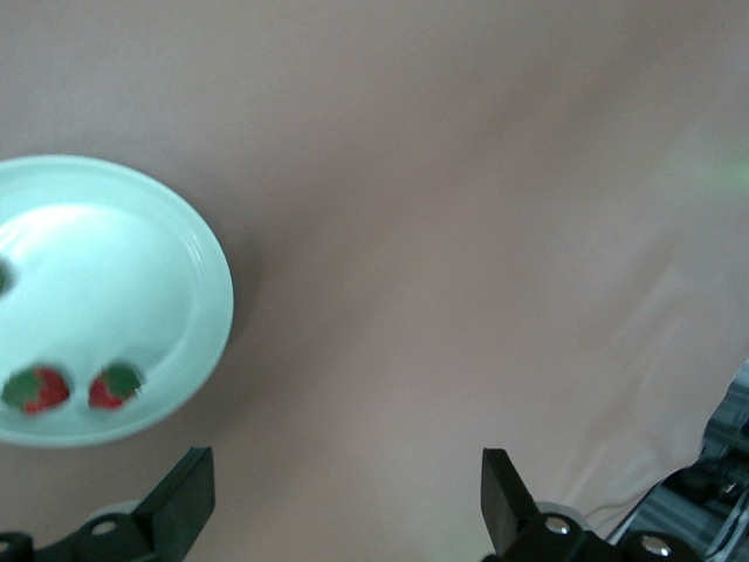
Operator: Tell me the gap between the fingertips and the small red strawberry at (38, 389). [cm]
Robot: about 25.8 centimeters
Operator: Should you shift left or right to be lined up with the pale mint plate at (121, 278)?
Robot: left
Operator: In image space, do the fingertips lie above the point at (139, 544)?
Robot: yes
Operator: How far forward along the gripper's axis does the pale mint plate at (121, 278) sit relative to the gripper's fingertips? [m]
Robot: about 0.174 meters
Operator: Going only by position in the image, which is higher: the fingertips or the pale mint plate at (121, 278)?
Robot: the pale mint plate at (121, 278)
